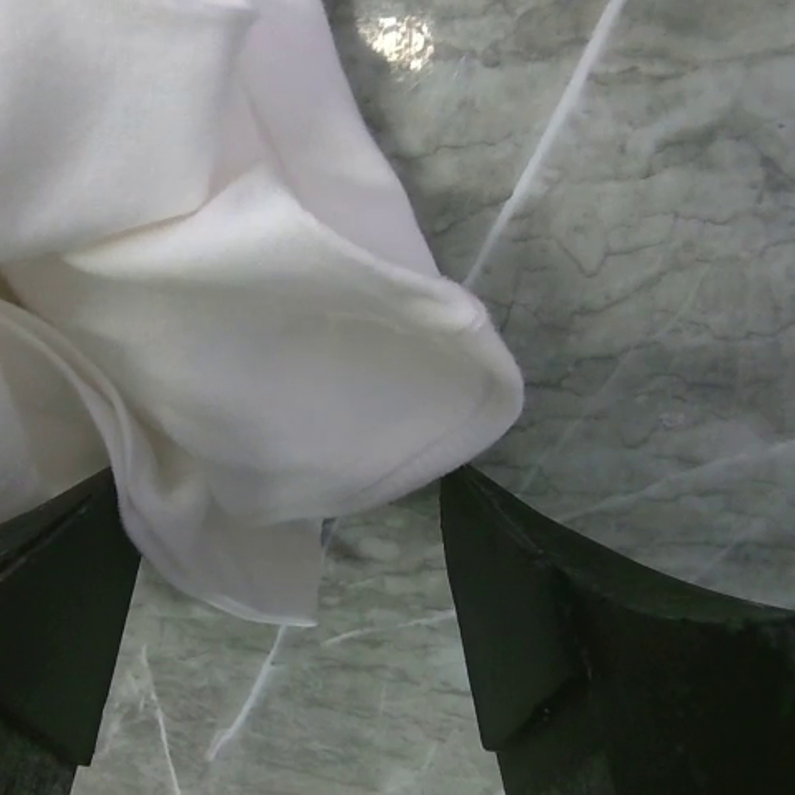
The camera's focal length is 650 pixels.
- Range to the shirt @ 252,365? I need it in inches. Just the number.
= 4.6
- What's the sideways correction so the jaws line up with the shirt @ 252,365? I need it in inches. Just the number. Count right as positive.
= -0.2
